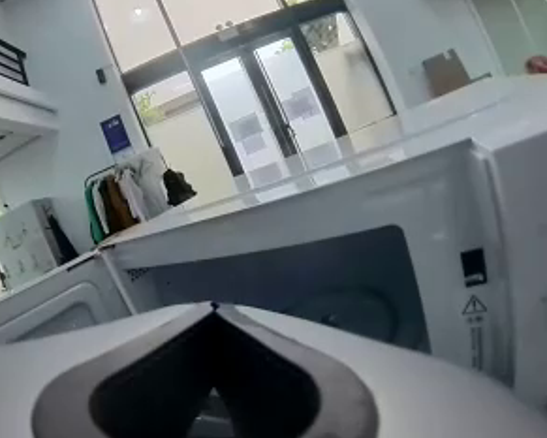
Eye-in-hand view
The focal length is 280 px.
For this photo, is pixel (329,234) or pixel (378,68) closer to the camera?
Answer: pixel (329,234)
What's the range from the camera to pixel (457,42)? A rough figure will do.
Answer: 3.6 m
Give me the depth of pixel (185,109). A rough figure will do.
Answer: 3.4 m
